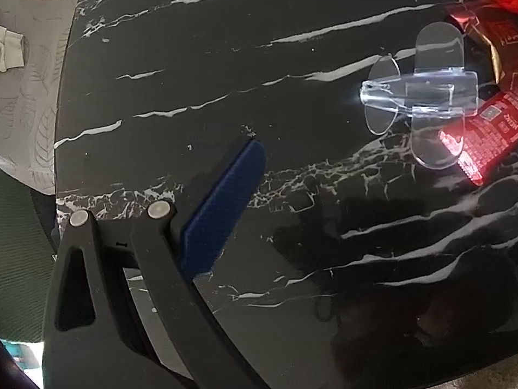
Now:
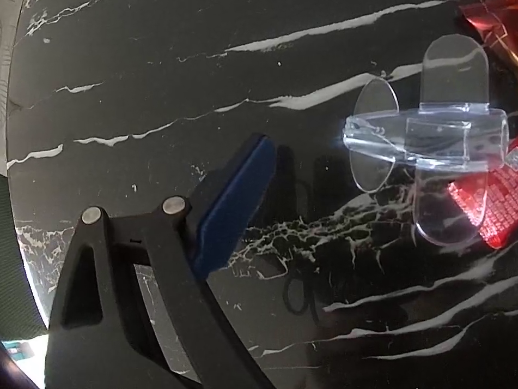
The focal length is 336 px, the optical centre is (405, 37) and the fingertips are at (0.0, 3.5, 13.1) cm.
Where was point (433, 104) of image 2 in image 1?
[424, 69]
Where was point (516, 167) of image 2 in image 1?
[489, 118]
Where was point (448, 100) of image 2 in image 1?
[435, 66]
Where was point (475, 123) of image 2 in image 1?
[457, 85]
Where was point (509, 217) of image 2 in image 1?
[486, 156]
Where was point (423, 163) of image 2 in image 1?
[418, 110]
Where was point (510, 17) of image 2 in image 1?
[483, 12]
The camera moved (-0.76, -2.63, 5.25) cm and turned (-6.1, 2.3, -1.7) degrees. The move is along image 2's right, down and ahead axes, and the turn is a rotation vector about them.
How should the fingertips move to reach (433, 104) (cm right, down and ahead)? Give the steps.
In image 1: (424, 69)
Lens distortion: small
Without the rotation = (424, 69) rotated by (6.1, -2.3, 1.7) degrees = (410, 33)
Parallax in y = 33 − 104 = -71 px
Pixels from centre = 33 − 37 = -4 px
Depth = (focal length × move down − pixels from centre × move ahead) ÷ parallax = (336 × (-2.63) − (-4) × 5.25) ÷ (-71) = (-883.68 − (-21)) ÷ (-71) = -862.68 ÷ (-71) = 12.2 cm
Right of the camera = (x − centre x) × depth ÷ focal length = (433 − 405) × 12.2 ÷ 336 = 1.0 cm
Down from the camera = (y − centre y) × depth ÷ focal length = (104 − 37) × 12.2 ÷ 336 = 2.4 cm
Offset = (right, down, depth) − fingertips = (1.0, 2.4, 12.2) − (0.0, 3.5, 13.1) = (1.0, -1.1, -0.9) cm
Between the fingers? maybe
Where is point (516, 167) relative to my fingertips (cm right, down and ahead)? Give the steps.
In image 1: (489, 118)
Lens distortion: too large to triangulate
Estimated depth ≈ 12.1 cm
Right of the camera ≈ 4.4 cm
Down from the camera ≈ 5.2 cm
Offset = (right, down, depth) − fingertips = (4.4, 5.2, 12.1) − (0.0, 3.5, 13.1) = (4.4, 1.7, -1.0) cm
Between the fingers? maybe
